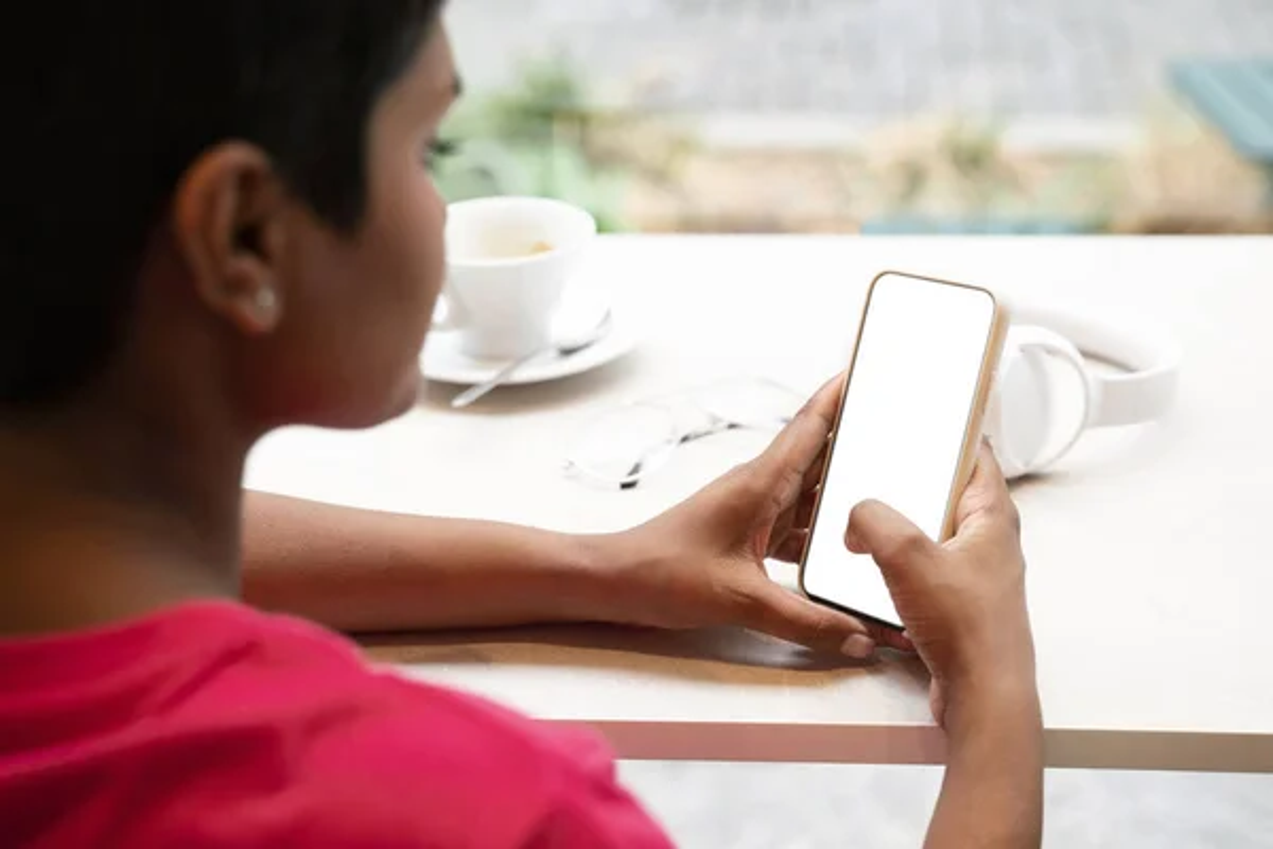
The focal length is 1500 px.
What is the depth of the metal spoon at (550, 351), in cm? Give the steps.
Edge pixels: (451, 407), (611, 320)
Real size across the line of sight ~ 11.5 cm
Apparent size = sqrt((611 - 451)**2 + (407 - 320)**2) = 182 px
Distance from the camera = focal length * real size / apparent size = 1500 * 11.5 / 182 = 94.8 cm
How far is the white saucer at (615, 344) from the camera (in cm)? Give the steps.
Edge pixels: (421, 366), (636, 336)
Real size across the line of sight ~ 13.7 cm
Apparent size = sqrt((636 - 421)**2 + (366 - 336)**2) = 217 px
Distance from the camera = focal length * real size / apparent size = 1500 * 13.7 / 217 = 94.7 cm
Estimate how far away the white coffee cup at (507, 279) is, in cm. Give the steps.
Edge pixels: (505, 197), (505, 361)
Real size across the line of sight ~ 10.4 cm
Apparent size = 361 - 197 = 164 px
Distance from the camera = focal length * real size / apparent size = 1500 * 10.4 / 164 = 95.1 cm
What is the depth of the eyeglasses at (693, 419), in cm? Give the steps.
Edge pixels: (564, 473), (787, 385)
Real size across the line of sight ~ 13.9 cm
Apparent size = sqrt((787 - 564)**2 + (473 - 385)**2) = 240 px
Distance from the camera = focal length * real size / apparent size = 1500 * 13.9 / 240 = 86.9 cm
